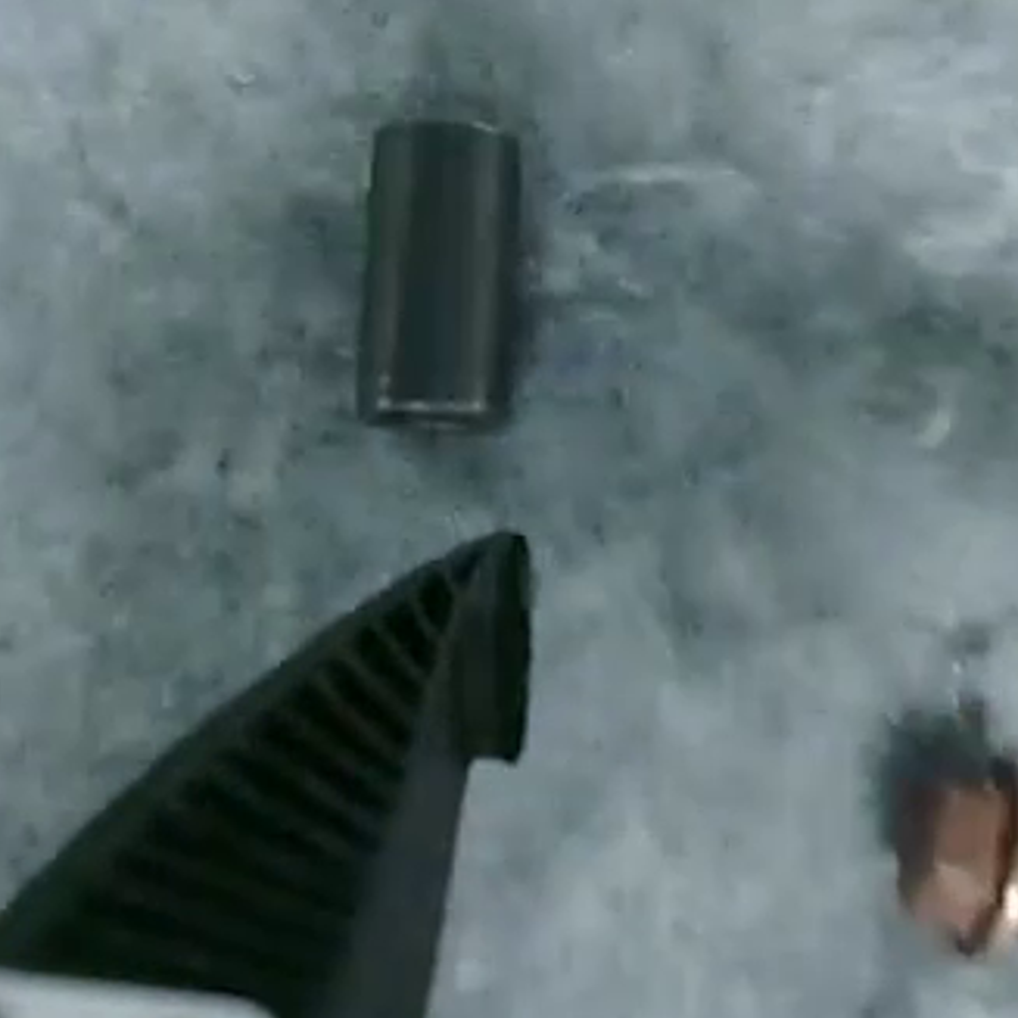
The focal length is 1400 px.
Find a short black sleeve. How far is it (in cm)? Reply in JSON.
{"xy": [440, 269], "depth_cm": 15.6}
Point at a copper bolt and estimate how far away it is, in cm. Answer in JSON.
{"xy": [1010, 867], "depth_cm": 13.9}
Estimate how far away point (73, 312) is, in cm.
16.9
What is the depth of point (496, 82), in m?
0.175
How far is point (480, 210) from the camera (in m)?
0.158
